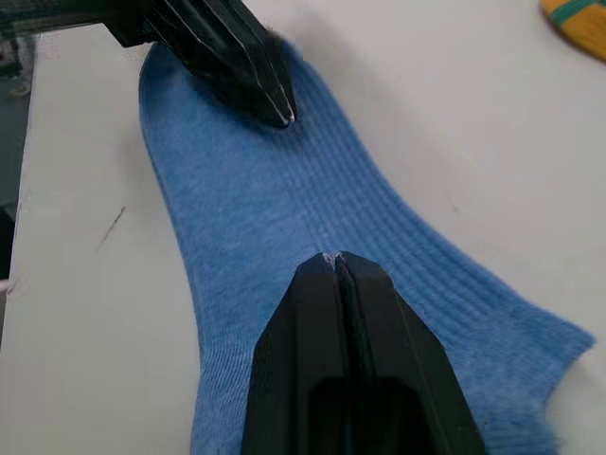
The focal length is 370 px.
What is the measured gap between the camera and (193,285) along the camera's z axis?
11.9cm

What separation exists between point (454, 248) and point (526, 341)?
32mm

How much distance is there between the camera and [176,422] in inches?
3.89

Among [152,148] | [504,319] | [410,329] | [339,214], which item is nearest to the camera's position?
[410,329]

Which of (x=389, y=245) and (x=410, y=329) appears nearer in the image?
(x=410, y=329)

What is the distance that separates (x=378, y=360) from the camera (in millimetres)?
60

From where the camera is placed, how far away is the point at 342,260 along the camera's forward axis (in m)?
0.088

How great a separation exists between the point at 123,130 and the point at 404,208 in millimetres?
132

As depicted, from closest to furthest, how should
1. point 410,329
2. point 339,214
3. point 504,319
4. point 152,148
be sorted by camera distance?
point 410,329 < point 504,319 < point 339,214 < point 152,148

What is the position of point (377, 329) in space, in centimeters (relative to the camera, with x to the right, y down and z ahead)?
(1.3, 1.8, 6.5)

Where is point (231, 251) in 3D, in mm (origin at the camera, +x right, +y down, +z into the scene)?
(-23, 8, 118)

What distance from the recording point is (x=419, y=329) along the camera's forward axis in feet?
0.217

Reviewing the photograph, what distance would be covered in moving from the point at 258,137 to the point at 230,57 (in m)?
0.030

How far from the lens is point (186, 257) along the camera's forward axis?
0.413ft

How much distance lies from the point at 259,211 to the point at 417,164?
6.4cm

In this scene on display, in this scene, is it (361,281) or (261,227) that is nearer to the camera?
(361,281)

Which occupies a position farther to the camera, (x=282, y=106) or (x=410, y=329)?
(x=282, y=106)

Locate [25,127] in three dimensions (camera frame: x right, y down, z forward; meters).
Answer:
(-0.136, -0.049, 0.179)

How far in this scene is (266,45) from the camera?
134mm

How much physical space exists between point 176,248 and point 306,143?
0.061 m

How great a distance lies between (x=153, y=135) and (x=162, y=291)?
0.070 m

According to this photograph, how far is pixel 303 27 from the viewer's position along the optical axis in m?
0.204

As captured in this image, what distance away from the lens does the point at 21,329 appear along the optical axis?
12.4 centimetres
